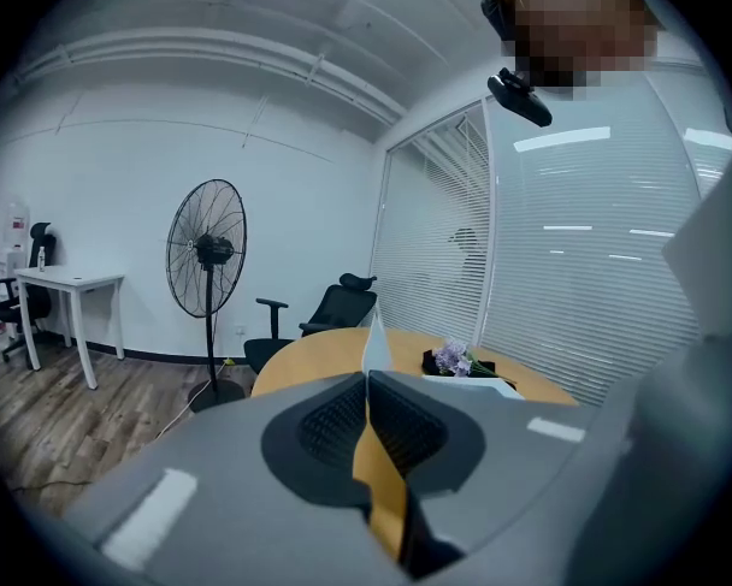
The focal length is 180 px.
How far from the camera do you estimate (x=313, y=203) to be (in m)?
1.55

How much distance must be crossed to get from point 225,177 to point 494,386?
204.5 centimetres

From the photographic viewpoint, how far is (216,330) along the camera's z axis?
129.6 cm

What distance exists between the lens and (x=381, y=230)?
1.67 m

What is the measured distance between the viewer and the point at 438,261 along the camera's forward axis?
3.675 feet

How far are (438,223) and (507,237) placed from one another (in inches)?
18.63

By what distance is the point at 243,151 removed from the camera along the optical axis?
1.14 metres

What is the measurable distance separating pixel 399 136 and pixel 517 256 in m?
1.64

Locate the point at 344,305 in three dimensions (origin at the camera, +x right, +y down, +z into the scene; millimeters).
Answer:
(-164, 94, 1397)

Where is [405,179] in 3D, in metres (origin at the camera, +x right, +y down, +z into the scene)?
(0.346, -1.001, 1.417)

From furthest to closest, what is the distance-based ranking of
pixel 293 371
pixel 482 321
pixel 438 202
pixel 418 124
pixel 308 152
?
pixel 308 152
pixel 418 124
pixel 438 202
pixel 482 321
pixel 293 371

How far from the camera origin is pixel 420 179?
4.157 feet

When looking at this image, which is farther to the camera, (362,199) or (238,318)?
(362,199)

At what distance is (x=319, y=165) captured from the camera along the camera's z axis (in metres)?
1.52

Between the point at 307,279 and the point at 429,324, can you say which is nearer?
the point at 429,324

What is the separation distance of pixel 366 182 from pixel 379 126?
2.724 ft

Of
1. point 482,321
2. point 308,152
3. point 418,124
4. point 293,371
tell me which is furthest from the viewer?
point 308,152

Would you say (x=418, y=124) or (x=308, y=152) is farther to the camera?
(x=308, y=152)

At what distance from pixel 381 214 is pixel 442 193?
2.283 feet

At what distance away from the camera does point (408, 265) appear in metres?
1.35

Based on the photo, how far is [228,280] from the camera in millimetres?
936

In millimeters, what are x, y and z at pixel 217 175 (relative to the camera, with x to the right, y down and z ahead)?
(-1238, -963, 1077)

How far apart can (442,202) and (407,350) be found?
1007 mm
